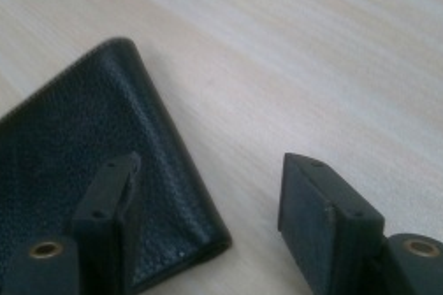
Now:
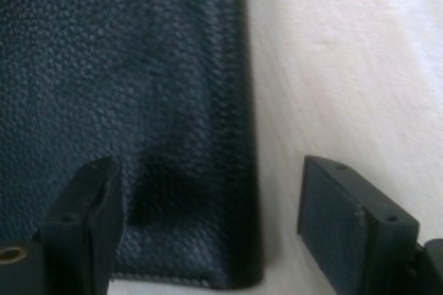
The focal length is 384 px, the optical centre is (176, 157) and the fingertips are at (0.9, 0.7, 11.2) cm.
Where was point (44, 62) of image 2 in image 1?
[24, 170]
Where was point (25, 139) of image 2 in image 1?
[13, 230]
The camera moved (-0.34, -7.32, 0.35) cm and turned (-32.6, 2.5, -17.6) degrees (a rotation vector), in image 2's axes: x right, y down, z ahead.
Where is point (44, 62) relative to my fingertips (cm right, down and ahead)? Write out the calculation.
In image 1: (24, 170)
Lens distortion: small
Corrected for the turn = (24, 170) rotated by (32.6, -2.5, 17.6) degrees = (13, -136)
Disparity in y = -136 - 62 = -198 px
Pixels from centre = -136 - 157 = -293 px
Depth = (focal length * move down - pixels from centre * move ahead) / disparity = (384 * (-7.32) - (-293) * 0.35) / (-198) = (-2810.88 - (-102.55)) / (-198) = -2708.33 / (-198) = 13.7 cm
Right of the camera = (x - centre x) * depth / focal length = (44 - 176) * 13.7 / 384 = -4.7 cm
Down from the camera = (y - centre y) * depth / focal length = (62 - 157) * 13.7 / 384 = -3.4 cm
From the fingertips = (right, down, depth) - fingertips = (-4.7, -3.4, 13.7) - (0.9, 0.7, 11.2) = (-5.6, -4.1, 2.5) cm
Between the fingers? no
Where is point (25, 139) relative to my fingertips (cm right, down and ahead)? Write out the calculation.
In image 1: (13, 230)
Lens distortion: small
Corrected for the turn = (13, 230) rotated by (32.6, -2.5, 17.6) degrees = (-4, -59)
Disparity in y = -59 - 139 = -198 px
Pixels from centre = -59 - 157 = -216 px
Depth = (focal length * move down - pixels from centre * move ahead) / disparity = (384 * (-7.32) - (-216) * 0.35) / (-198) = (-2810.88 - (-75.6)) / (-198) = -2735.28 / (-198) = 13.8 cm
Right of the camera = (x - centre x) * depth / focal length = (25 - 176) * 13.8 / 384 = -5.4 cm
Down from the camera = (y - centre y) * depth / focal length = (139 - 157) * 13.8 / 384 = -0.6 cm
From the fingertips = (right, down, depth) - fingertips = (-5.4, -0.6, 13.8) - (0.9, 0.7, 11.2) = (-6.3, -1.3, 2.6) cm
Between the fingers? no
